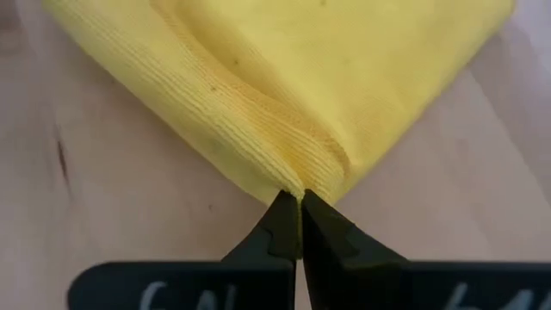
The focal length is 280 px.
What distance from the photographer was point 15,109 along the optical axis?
0.492 ft

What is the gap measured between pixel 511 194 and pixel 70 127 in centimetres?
25.2

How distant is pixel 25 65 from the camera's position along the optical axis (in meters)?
0.15

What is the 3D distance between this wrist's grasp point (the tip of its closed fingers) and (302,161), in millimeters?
18

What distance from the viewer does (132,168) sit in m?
0.15

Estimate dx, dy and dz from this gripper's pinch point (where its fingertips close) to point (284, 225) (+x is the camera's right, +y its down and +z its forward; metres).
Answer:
(-0.008, 0.000, -0.036)

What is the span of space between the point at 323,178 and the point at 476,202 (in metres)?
0.10

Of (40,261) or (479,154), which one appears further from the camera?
(479,154)

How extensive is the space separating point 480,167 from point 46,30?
265 millimetres

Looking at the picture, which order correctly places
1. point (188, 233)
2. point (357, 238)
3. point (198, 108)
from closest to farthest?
point (357, 238), point (198, 108), point (188, 233)

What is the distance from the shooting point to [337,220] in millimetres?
76

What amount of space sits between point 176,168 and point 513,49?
0.22 meters

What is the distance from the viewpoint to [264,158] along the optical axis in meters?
0.11

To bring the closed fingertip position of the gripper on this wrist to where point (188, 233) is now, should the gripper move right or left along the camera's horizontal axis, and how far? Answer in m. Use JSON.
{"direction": "left", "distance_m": 0.056}

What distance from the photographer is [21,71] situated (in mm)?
154

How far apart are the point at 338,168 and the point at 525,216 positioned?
4.89 inches

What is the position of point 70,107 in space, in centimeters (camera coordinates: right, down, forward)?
(-11.3, -2.7, 15.2)

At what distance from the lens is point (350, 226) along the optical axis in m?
0.07

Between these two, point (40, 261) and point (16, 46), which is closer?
point (40, 261)

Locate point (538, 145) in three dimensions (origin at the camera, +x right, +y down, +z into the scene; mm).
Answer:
(159, -6, 168)

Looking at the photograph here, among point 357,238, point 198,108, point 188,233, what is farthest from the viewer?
point 188,233

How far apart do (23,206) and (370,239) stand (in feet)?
0.55

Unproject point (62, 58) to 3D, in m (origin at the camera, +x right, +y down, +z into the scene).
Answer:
(-0.122, -0.055, 0.157)

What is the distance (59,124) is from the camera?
0.15 m

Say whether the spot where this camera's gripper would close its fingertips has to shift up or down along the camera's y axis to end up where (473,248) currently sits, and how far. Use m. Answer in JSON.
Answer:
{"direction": "down", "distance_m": 0.033}

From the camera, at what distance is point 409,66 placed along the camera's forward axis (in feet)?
0.51

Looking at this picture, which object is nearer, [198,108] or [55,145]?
[198,108]
